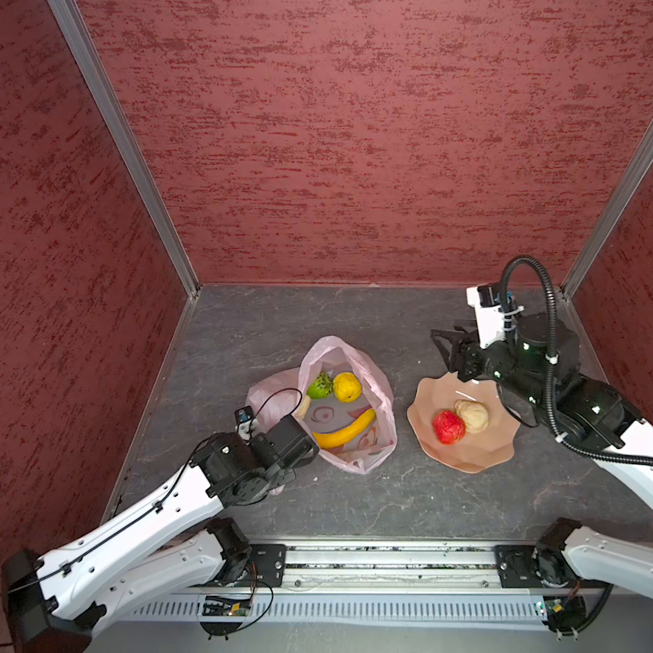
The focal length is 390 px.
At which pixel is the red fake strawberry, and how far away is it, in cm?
(448, 427), 86.9 cm
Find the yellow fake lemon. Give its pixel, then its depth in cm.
(346, 384), 94.0 cm
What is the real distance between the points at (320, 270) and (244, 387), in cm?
43.0
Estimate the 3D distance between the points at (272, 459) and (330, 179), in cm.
69.7
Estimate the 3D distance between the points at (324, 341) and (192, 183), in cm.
56.4
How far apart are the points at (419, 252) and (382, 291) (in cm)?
16.6
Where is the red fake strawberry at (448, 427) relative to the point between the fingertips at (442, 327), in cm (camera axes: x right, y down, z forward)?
5.3, 22.3, 20.0
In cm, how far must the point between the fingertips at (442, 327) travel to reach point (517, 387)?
17.5
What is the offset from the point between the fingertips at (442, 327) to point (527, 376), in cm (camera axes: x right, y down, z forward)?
8.3, 6.3, -14.7
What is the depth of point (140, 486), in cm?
84.9
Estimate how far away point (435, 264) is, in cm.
120.3
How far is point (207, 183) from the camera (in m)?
1.00
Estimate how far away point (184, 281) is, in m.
1.23
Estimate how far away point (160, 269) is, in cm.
109.2
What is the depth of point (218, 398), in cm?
98.7
